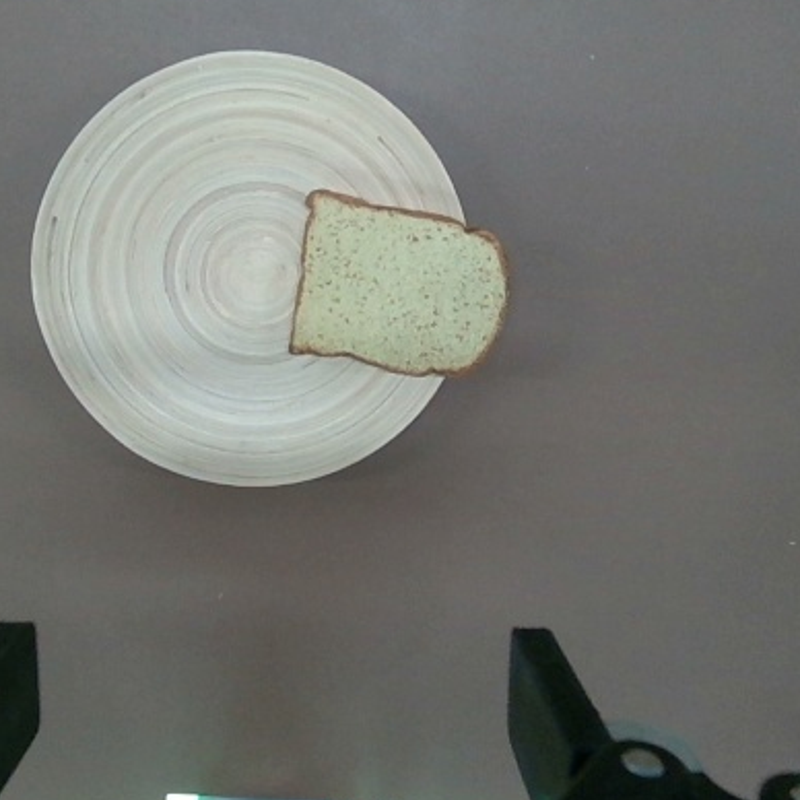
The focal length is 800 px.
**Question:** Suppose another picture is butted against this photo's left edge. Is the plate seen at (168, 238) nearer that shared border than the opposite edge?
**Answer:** yes

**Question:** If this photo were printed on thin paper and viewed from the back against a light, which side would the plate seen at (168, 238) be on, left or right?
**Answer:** right

